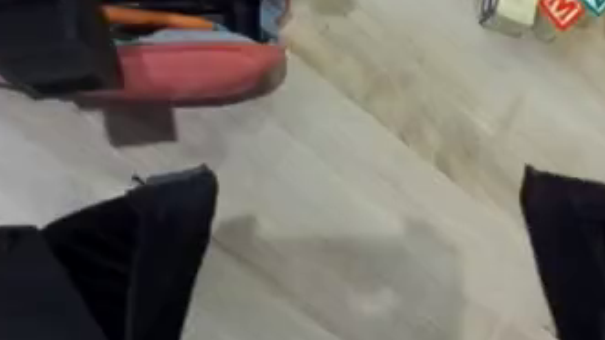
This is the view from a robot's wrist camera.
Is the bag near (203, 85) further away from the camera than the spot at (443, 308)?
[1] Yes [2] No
[2]
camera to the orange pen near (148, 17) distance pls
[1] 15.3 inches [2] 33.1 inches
[1]
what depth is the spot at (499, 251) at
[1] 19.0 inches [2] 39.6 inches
[1]
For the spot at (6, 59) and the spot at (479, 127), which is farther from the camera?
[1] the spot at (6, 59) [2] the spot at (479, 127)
[2]
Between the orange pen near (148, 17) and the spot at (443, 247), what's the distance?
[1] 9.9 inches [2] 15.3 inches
[1]
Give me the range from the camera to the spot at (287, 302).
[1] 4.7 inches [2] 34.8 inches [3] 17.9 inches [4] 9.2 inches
[3]
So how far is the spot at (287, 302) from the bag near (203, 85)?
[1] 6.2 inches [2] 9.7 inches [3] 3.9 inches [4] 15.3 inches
[1]
